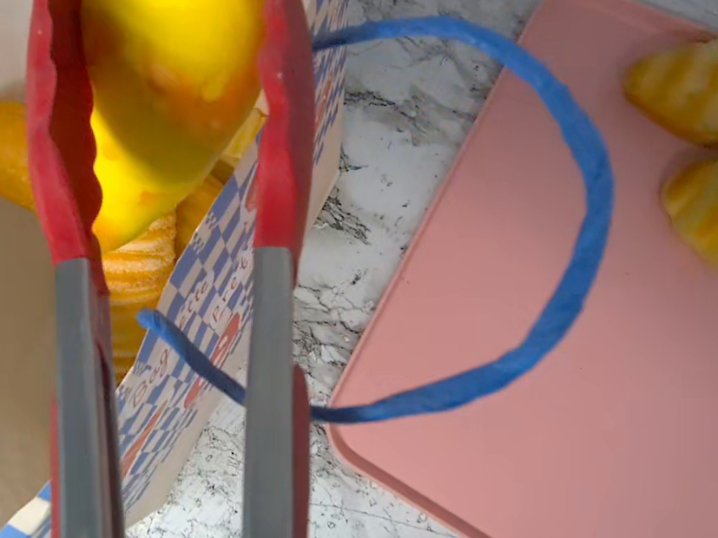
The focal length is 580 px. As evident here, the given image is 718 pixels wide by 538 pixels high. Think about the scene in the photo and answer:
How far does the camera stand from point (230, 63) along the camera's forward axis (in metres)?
0.130

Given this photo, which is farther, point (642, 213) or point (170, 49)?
point (642, 213)

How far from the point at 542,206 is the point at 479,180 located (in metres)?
0.046

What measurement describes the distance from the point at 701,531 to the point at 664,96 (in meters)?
0.269

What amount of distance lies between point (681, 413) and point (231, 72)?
1.376 ft

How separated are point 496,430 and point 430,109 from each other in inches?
9.06

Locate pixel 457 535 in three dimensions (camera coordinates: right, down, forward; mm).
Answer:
(61, 171, 421)

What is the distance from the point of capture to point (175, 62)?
12.6 centimetres

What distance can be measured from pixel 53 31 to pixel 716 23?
21.19 inches

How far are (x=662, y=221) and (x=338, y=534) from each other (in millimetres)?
304

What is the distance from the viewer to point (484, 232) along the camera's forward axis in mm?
472

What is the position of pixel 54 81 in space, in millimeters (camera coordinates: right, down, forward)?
(-58, -35, 104)

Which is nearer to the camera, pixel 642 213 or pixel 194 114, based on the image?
pixel 194 114

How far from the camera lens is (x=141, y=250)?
275 millimetres

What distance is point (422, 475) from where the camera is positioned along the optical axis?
42.5 cm

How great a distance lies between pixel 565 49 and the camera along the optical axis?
1.687ft

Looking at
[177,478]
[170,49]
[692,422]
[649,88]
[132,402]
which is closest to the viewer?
[170,49]

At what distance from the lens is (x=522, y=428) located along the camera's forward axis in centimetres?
44.1

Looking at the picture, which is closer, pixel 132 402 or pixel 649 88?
pixel 132 402

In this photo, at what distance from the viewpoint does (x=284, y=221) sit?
9.6 centimetres

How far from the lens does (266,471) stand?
8.0 cm

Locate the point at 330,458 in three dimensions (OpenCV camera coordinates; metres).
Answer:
(-0.023, 0.128, 0.423)

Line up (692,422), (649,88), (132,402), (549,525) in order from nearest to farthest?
(132,402)
(549,525)
(692,422)
(649,88)
